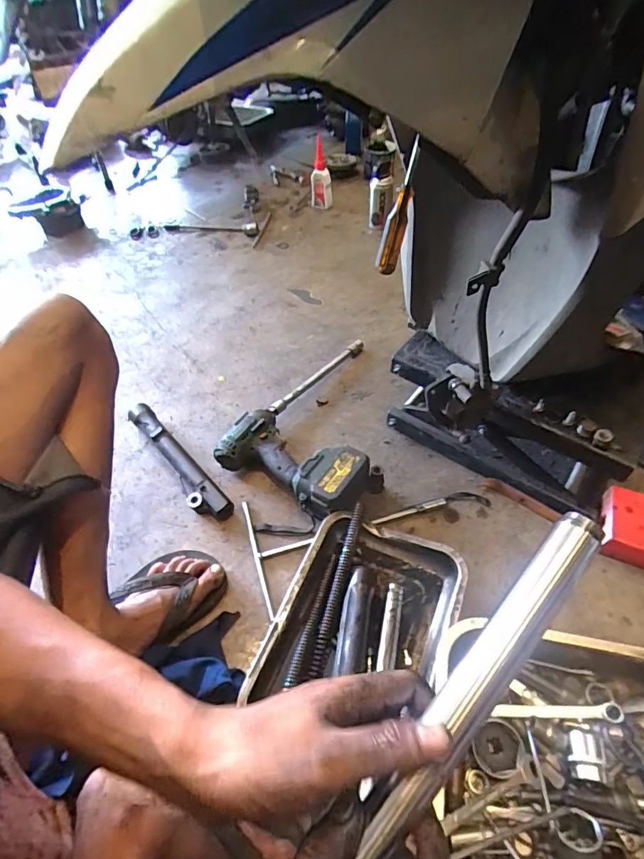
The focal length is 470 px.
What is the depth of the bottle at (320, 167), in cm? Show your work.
Edges: (319, 135), (321, 210)
Physical span parallel to the image plane ≈ 20.8 cm
Span in pixels = √((321 - 319)² + (210 - 135)²) = 75 px
Distance = focal length · physical span / span in pixels = 470 · 20.8 / 75 = 130.3 cm
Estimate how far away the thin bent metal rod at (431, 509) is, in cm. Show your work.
Edges: (371, 521), (489, 500)
Physical span parallel to the image plane ≈ 19.3 cm
Span in pixels = √((489 - 371)² + (521 - 500)²) = 120 px
Distance = focal length · physical span / span in pixels = 470 · 19.3 / 120 = 75.6 cm
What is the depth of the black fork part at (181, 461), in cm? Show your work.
Edges: (129, 410), (224, 520)
Physical span parallel to the image plane ≈ 25.4 cm
Span in pixels = √((224 - 129)² + (520 - 410)²) = 145 px
Distance = focal length · physical span / span in pixels = 470 · 25.4 / 145 = 82.3 cm
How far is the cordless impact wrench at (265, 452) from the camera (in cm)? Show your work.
Edges: (232, 427), (360, 497)
Physical span parallel to the image plane ≈ 24.5 cm
Span in pixels = √((360 - 232)² + (497 - 427)²) = 146 px
Distance = focal length · physical span / span in pixels = 470 · 24.5 / 146 = 78.9 cm
